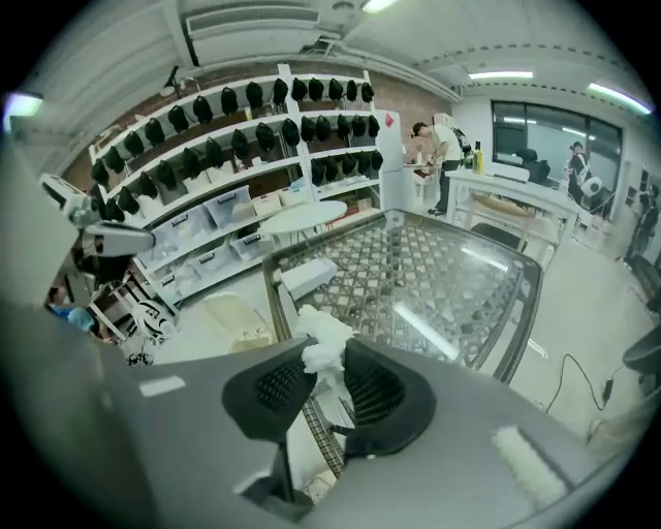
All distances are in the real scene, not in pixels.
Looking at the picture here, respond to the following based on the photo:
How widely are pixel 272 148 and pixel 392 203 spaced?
1763mm

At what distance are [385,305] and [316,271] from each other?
0.530 feet

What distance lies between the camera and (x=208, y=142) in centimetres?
85.4

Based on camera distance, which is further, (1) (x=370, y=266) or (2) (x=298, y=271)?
(1) (x=370, y=266)

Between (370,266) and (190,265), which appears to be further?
(190,265)

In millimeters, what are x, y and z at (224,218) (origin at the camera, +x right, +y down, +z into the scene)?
(-998, -394, 1218)

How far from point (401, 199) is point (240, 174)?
2198 mm

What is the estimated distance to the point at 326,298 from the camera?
1.096ft

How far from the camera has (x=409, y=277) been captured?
33.5cm

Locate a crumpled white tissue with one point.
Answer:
(322, 336)

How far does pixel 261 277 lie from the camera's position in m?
1.57

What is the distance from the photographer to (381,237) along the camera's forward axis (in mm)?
511

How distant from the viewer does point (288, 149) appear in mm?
1670

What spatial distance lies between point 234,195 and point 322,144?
138.3 cm

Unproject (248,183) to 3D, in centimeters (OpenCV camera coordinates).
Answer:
(-106.2, -97.0, 166.2)

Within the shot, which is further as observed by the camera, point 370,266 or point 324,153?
point 324,153

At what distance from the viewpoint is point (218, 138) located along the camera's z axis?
0.95 m

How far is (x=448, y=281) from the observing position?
29.4cm
